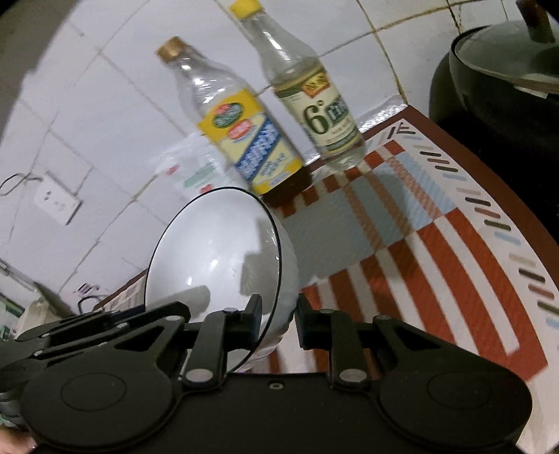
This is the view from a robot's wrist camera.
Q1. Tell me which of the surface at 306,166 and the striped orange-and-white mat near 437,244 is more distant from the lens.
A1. surface at 306,166

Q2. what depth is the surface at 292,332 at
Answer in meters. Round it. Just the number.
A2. 0.24

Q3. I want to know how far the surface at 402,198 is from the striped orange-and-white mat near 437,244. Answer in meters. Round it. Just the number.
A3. 0.07

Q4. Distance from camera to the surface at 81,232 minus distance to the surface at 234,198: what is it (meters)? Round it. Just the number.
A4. 0.26

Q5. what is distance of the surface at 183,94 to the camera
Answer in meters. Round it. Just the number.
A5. 0.26

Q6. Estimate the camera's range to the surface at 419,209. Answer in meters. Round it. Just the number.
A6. 0.23

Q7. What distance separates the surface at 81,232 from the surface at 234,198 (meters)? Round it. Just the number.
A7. 0.45

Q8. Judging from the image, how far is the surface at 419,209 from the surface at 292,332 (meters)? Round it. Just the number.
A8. 0.18

